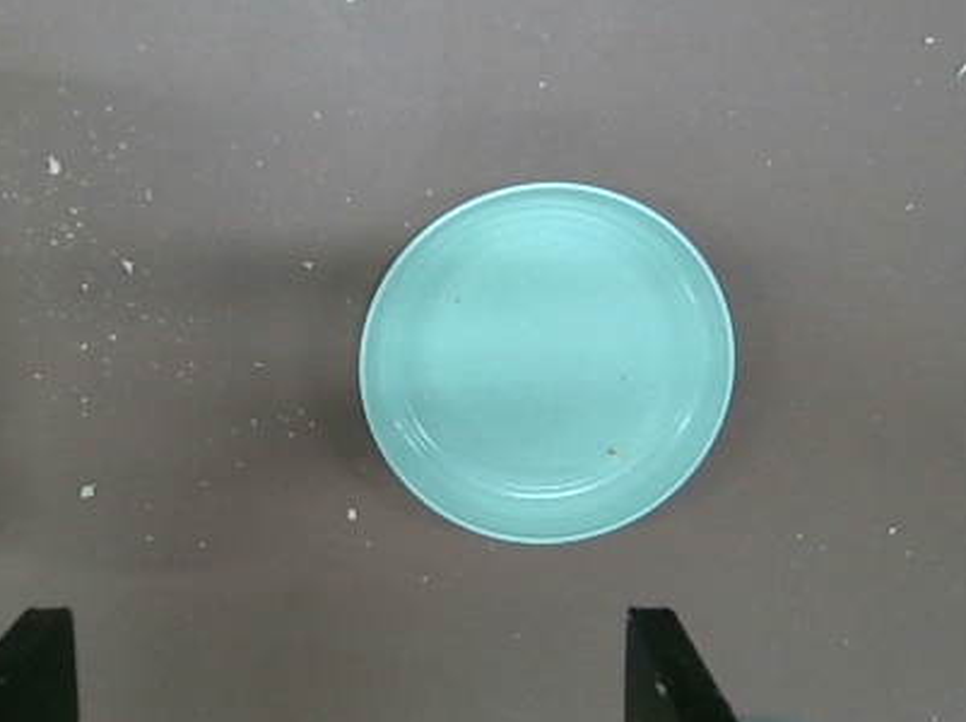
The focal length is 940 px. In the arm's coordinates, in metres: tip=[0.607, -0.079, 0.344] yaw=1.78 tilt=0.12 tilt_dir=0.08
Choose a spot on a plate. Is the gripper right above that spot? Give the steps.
Plate: at (552, 350)
Spot straight below the gripper: (402, 264)
Error right in the picture ≈ 0.080 m
Error up in the picture ≈ -0.053 m
Picture right, in the arm's axes = (cos(yaw), sin(yaw)) = (cos(1.78), sin(1.78)) = (-0.208, 0.978)
Picture up, in the arm's axes = (-sin(yaw), cos(yaw)) = (-0.978, -0.208)
Move = error right × picture right + error up × picture up = 0.080 × (-0.208, 0.978) + (-0.053) × (-0.978, -0.208) = (0.035, 0.089) m
Target = tip + move = (0.607, -0.079) + (0.035, 0.089) = (0.642, 0.010) m
Distance to move = √(0.035² + 0.089²) = 0.096 m
Lined up (within 0.02 m)? 0.096 ≥ 0.02, so no
